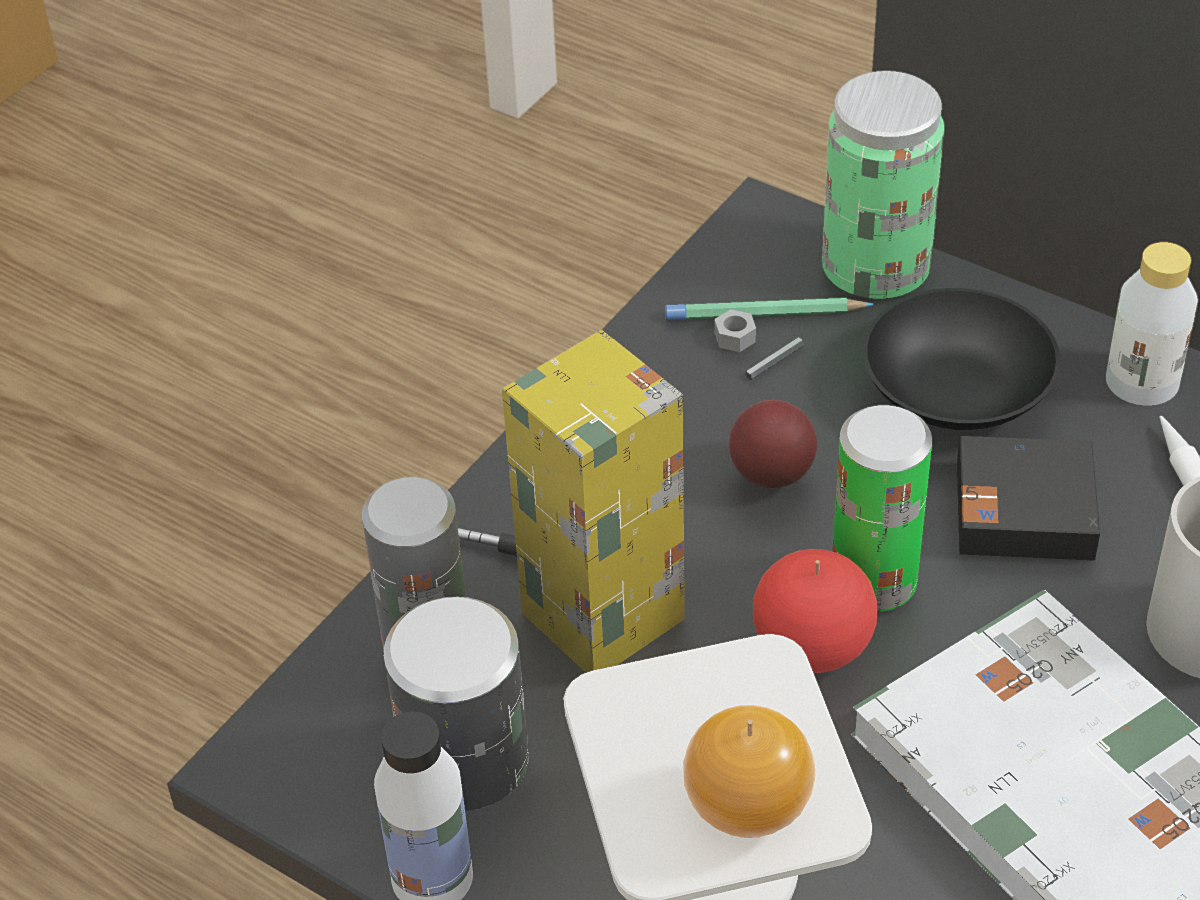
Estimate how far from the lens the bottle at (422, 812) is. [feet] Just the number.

3.8

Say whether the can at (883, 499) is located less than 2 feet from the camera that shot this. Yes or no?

no

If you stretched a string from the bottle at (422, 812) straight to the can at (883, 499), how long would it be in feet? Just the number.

1.1

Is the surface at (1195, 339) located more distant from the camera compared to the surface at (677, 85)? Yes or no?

no

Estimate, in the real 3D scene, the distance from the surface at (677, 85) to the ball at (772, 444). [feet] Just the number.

5.7

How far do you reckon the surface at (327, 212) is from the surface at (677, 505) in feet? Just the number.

5.6

